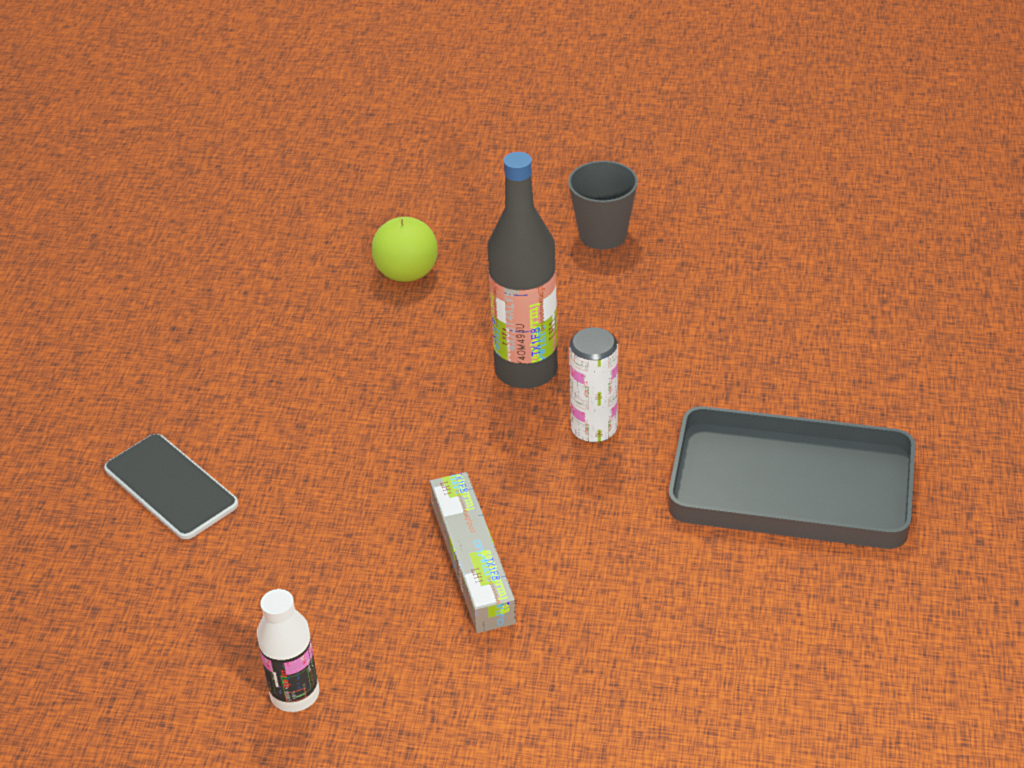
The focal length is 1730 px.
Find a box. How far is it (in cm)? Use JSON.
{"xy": [472, 553], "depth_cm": 180.5}
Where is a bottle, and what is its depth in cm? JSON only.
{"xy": [287, 653], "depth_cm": 165.2}
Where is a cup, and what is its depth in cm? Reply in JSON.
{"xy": [603, 202], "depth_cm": 216.6}
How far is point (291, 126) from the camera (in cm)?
246.5
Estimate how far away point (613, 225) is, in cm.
220.1
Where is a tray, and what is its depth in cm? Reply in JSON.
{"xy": [793, 477], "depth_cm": 191.8}
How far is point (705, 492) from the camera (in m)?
1.91
